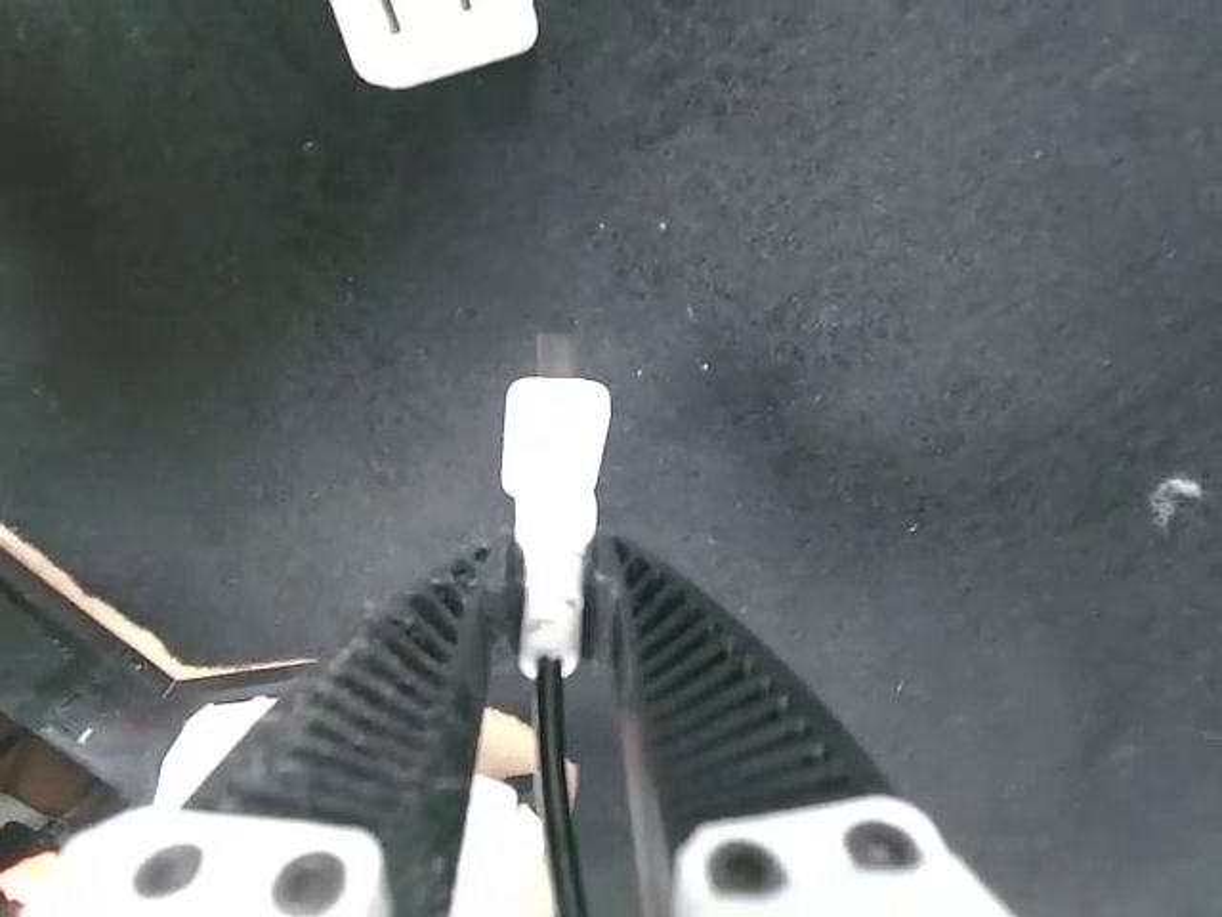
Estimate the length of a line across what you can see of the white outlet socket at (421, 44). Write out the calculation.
Actual size ≈ 3.3 cm
Opposite edges: (344, 44), (533, 44)
Size in the image = 533 - 344 = 189 px
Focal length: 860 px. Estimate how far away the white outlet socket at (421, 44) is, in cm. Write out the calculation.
Distance = focal length · actual size / size in the image = 860 · 3.3 / 189 = 15.0 cm
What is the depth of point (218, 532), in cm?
19.6
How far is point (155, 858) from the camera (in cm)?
7.3
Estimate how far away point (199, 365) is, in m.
0.18
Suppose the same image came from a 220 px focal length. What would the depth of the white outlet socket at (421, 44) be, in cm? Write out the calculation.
Distance = focal length · actual size / size in the image = 220 · 3.3 / 189 = 3.8 cm
